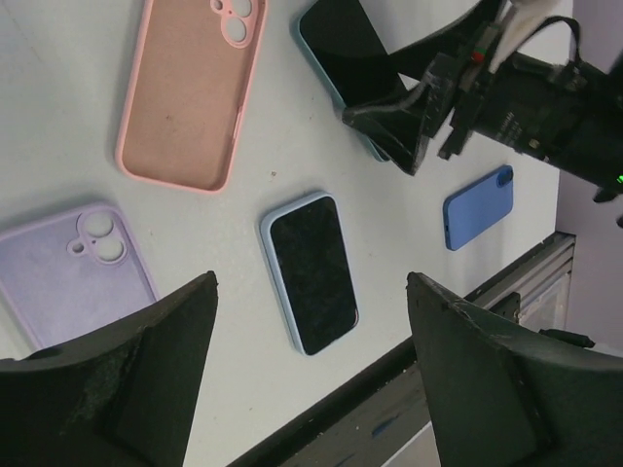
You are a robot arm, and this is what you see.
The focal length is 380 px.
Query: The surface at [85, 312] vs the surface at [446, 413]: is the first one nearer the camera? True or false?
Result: False.
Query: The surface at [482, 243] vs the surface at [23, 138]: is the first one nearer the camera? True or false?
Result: False.
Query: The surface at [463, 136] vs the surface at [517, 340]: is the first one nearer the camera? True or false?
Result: False.
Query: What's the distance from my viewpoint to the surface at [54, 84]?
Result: The surface at [54, 84] sits about 21.3 centimeters away.
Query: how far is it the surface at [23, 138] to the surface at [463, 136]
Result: About 27.5 centimeters.
